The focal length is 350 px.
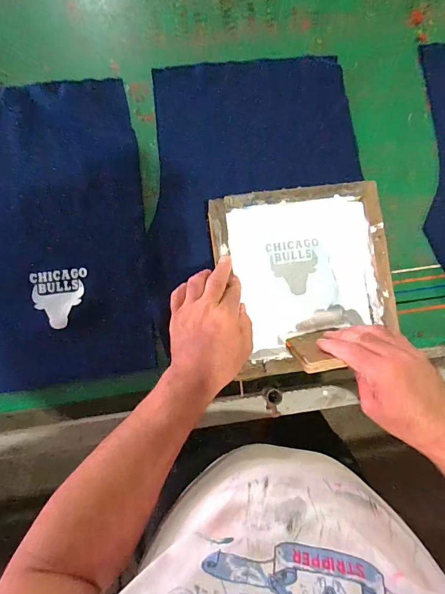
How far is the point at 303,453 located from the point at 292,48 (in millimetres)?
630

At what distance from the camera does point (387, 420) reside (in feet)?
1.23

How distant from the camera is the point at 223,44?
600 mm

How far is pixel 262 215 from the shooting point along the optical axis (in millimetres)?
557

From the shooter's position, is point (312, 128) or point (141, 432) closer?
point (141, 432)

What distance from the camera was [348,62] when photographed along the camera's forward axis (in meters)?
0.61

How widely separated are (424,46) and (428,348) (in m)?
0.52

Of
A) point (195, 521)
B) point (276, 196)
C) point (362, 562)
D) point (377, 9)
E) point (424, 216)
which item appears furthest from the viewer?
point (377, 9)

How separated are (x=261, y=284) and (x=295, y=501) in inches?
11.66

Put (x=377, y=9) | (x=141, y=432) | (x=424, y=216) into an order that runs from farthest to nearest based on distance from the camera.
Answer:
(x=377, y=9)
(x=424, y=216)
(x=141, y=432)

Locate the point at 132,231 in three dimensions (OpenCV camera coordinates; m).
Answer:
(-0.138, -0.099, 0.539)

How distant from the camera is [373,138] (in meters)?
0.58

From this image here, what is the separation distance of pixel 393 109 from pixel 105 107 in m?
0.47

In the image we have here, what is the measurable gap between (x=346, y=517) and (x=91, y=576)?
248 millimetres

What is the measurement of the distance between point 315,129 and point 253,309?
0.31 metres

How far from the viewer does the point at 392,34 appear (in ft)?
2.05

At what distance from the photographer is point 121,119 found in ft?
1.85

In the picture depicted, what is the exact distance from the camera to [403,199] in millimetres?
553

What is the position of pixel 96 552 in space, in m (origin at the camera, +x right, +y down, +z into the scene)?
(-0.122, 0.247, 0.335)

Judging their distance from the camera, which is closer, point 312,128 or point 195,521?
point 195,521

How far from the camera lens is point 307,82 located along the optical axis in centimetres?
59.0

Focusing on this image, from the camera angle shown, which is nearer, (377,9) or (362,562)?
(362,562)

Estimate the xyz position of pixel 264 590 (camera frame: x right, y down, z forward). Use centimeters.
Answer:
(3.0, 21.4, 25.5)
